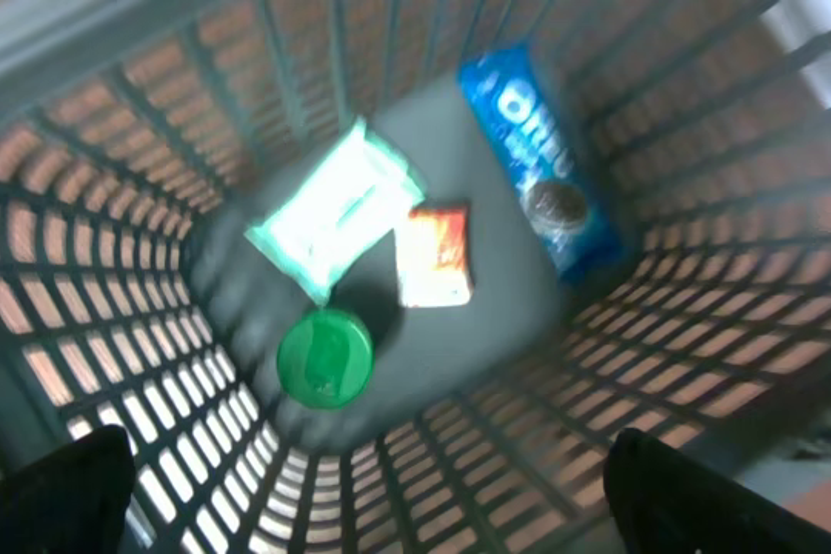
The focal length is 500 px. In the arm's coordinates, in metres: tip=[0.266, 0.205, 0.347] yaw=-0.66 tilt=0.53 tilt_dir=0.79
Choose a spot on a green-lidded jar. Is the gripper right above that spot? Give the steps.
Green-lidded jar: at (327, 347)
Spot straight below the gripper: (339, 351)
Offset right in the picture ≈ -0.008 m
Offset up in the picture ≈ 0.004 m
Picture right, in the arm's axes = (cos(yaw), sin(yaw)) = (cos(-0.66), sin(-0.66)) = (0.790, -0.613)
Picture up, in the arm's axes = (-sin(yaw), cos(yaw)) = (0.613, 0.790)
Move = offset right × picture right + offset up × picture up = -0.008 × (0.790, -0.613) + 0.004 × (0.613, 0.790) = (-0.004, 0.008) m
Target = tip + move = (0.266, 0.205) + (-0.004, 0.008) = (0.262, 0.213) m
Distance to move = √((-0.004)² + 0.008²) = 0.009 m
Lined up (within 0.02 m)? 0.009 < 0.02, so yes
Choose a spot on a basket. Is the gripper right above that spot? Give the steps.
Basket: at (91, 120)
Spot straight below the gripper: (339, 351)
Offset right in the picture ≈ -0.114 m
Offset up in the picture ≈ 0.111 m
Picture right, in the arm's axes = (cos(yaw), sin(yaw)) = (cos(-0.66), sin(-0.66)) = (0.790, -0.613)
Picture up, in the arm's axes = (-sin(yaw), cos(yaw)) = (0.613, 0.790)
Move = offset right × picture right + offset up × picture up = -0.114 × (0.790, -0.613) + 0.111 × (0.613, 0.790) = (-0.022, 0.158) m
Target = tip + move = (0.266, 0.205) + (-0.022, 0.158) = (0.244, 0.363) m
Distance to move = √((-0.022)² + 0.158²) = 0.160 m
Lined up (within 0.02 m)? 0.160 ≥ 0.02, so no
